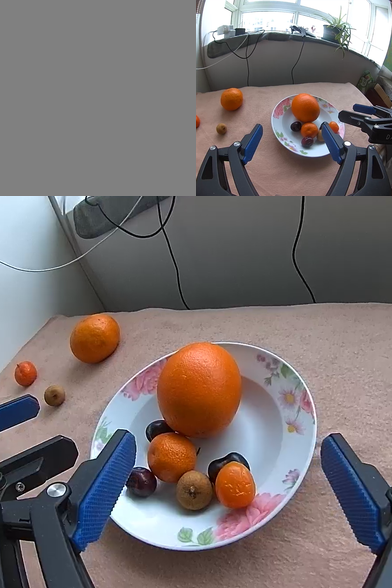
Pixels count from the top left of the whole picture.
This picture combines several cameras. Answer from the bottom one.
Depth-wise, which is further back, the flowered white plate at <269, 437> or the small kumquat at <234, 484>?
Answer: The flowered white plate is further away.
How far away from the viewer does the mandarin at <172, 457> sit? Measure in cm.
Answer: The mandarin at <172, 457> sits about 18.3 centimeters away.
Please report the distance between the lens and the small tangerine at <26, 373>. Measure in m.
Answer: 0.376 meters from the camera.
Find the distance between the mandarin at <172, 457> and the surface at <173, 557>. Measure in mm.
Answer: 73 millimeters or so.
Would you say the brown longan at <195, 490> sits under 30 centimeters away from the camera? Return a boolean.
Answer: true
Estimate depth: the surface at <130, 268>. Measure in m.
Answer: Around 0.516 meters.
